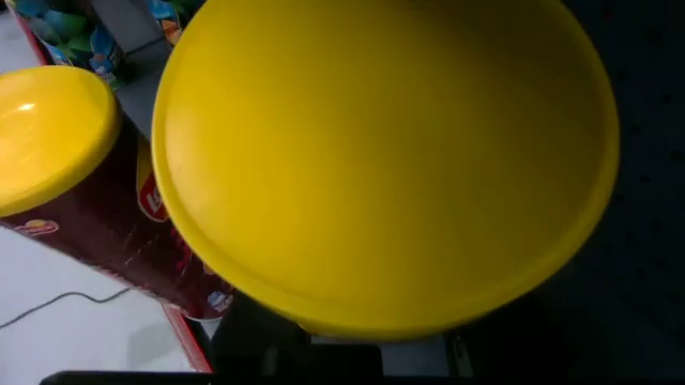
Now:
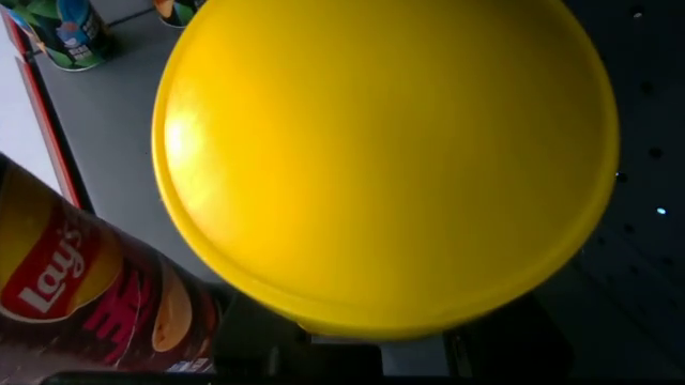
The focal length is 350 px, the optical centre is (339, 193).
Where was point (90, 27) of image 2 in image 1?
[114, 56]
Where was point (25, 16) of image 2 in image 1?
[65, 51]
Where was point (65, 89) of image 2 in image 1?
hidden
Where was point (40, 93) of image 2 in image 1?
hidden
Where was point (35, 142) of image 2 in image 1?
hidden
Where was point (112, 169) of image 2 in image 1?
hidden
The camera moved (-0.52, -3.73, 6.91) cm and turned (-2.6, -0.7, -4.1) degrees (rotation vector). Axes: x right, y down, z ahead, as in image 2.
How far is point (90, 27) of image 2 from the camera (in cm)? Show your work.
In image 1: (114, 56)
Lens distortion: small
Without the rotation = (114, 56) rotated by (2.6, 0.7, 4.1) degrees = (127, 23)
Disparity in x = 127 - 90 = 37 px
Pixels from centre = 127 - 339 = -212 px
Depth = (focal length * move right - pixels from centre * move ahead) / disparity = (350 * (-0.52) - (-212) * 6.91) / 37 = (-182 - (-1464.92)) / 37 = 1282.92 / 37 = 34.7 cm
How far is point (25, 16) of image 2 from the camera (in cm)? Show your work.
In image 1: (65, 51)
Lens distortion: small
Without the rotation = (65, 51) rotated by (2.6, 0.7, 4.1) degrees = (78, 14)
Disparity in x = 78 - 25 = 53 px
Pixels from centre = 78 - 339 = -261 px
Depth = (focal length * move right - pixels from centre * move ahead) / disparity = (350 * (-0.52) - (-261) * 6.91) / 53 = (-182 - (-1803.51)) / 53 = 1621.51 / 53 = 30.6 cm
